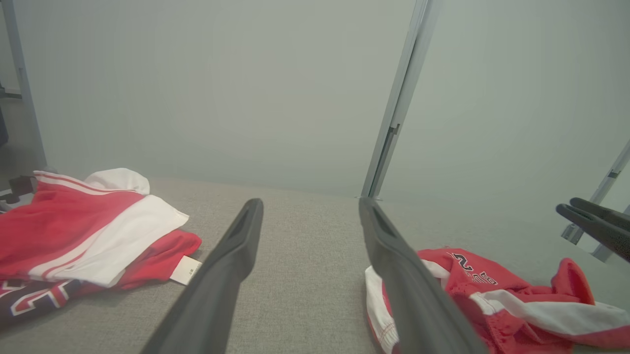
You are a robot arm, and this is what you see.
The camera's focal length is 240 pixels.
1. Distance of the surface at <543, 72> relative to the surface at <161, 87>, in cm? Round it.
Approximately 114 cm.
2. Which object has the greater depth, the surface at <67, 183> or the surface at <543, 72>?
It's the surface at <543, 72>.
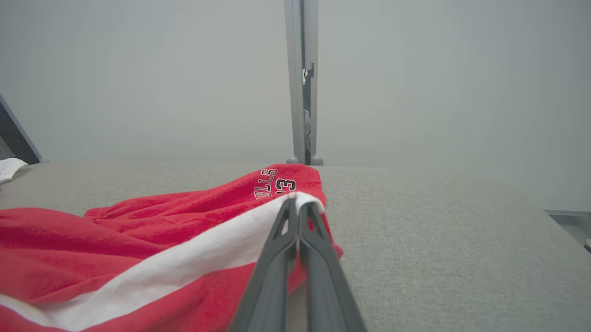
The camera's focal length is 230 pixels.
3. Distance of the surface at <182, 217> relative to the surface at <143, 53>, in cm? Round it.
Approximately 60 cm.
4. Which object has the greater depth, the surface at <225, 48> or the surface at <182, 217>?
It's the surface at <225, 48>.
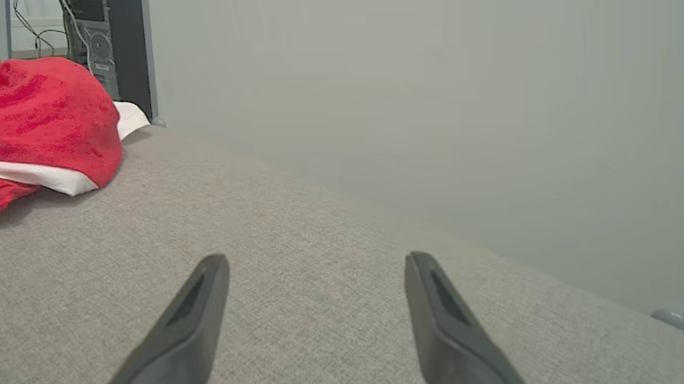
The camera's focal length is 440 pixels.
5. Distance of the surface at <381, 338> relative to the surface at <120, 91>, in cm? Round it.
Approximately 167 cm.
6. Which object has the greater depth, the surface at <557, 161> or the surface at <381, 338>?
It's the surface at <557, 161>.
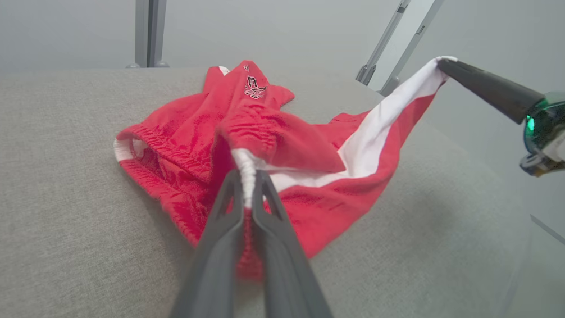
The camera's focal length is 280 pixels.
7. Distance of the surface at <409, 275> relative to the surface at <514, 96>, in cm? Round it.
Approximately 17 cm.
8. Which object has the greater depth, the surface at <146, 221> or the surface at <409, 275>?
It's the surface at <409, 275>.
